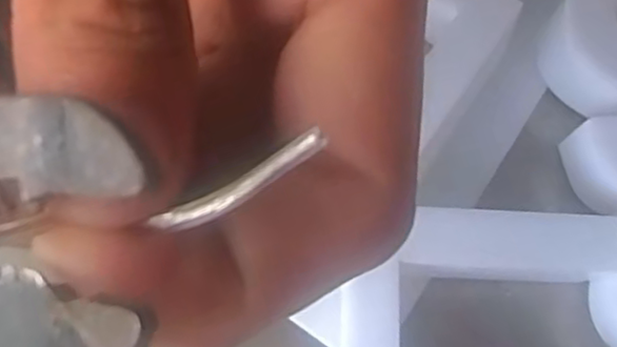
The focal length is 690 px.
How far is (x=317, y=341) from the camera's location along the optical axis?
0.302 metres

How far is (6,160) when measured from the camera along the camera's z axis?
0.066 metres

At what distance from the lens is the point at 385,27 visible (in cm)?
8.4

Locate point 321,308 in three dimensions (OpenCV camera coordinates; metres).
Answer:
(0.006, 0.056, 0.303)

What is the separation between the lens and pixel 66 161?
0.065 metres

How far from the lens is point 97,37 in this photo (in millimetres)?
74

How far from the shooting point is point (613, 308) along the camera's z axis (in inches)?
11.38

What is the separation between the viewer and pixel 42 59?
0.074 metres

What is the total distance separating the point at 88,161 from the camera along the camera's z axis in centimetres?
6.4

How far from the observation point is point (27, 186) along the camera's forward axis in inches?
2.59
